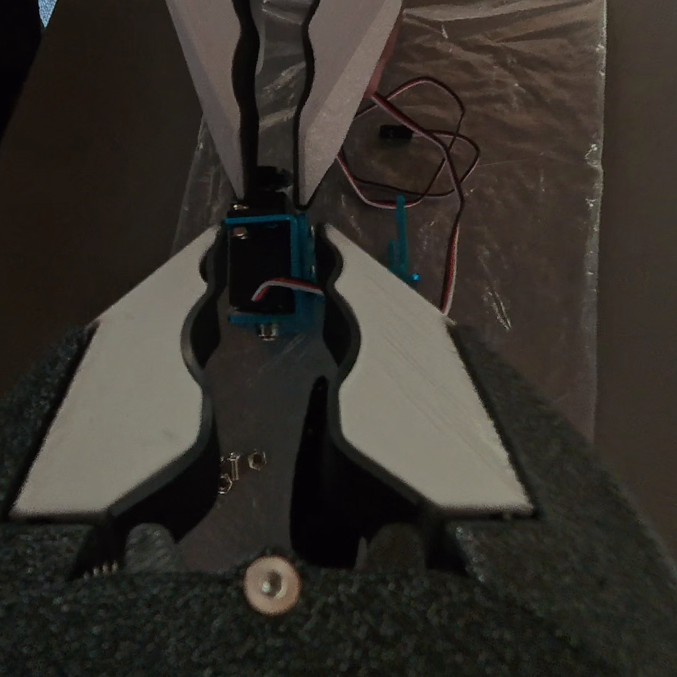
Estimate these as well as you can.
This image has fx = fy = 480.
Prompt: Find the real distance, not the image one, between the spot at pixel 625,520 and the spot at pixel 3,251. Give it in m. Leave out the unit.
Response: 0.245

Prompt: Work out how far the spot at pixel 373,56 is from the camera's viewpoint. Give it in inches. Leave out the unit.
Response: 5.0

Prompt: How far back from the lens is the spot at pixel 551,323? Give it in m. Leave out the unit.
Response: 0.201

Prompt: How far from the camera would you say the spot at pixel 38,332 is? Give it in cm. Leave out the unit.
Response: 20.0

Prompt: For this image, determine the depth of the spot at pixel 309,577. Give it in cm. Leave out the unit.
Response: 5.6

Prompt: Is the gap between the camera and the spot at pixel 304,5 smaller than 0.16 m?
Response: Nope.

